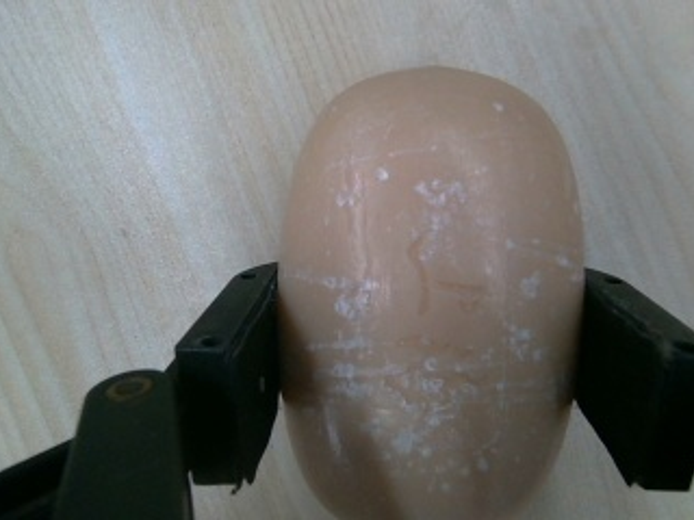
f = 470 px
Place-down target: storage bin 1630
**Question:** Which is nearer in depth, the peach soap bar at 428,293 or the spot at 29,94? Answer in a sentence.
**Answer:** Between the peach soap bar at 428,293 and the spot at 29,94, the one closer to the camera is the peach soap bar at 428,293.

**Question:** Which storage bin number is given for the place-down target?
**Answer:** The place-down target is storage bin 1630.

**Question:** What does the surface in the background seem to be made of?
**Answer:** It seems to be made of light wood, or a material with a wood-grain finish.

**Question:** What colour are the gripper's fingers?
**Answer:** The gripper's fingers are black.

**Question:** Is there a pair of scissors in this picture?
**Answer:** No, there are no scissors in the picture.

